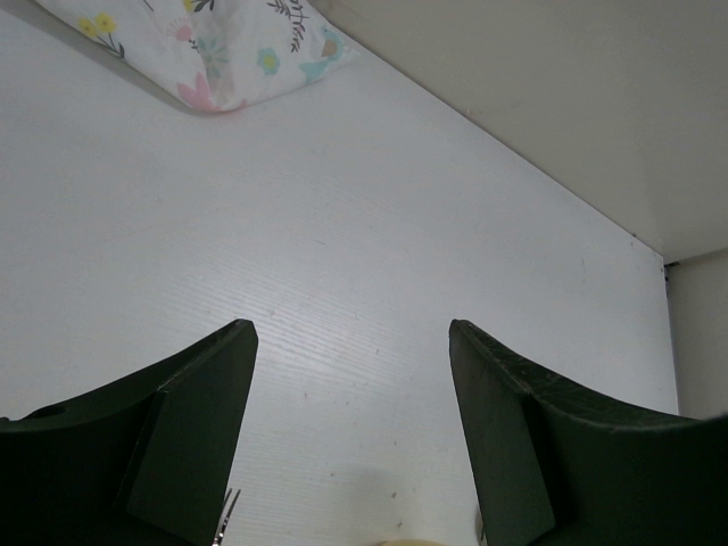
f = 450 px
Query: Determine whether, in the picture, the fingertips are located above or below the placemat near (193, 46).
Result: below
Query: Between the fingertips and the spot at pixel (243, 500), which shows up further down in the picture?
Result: the spot at pixel (243, 500)
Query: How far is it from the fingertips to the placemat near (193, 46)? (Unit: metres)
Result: 0.351 m
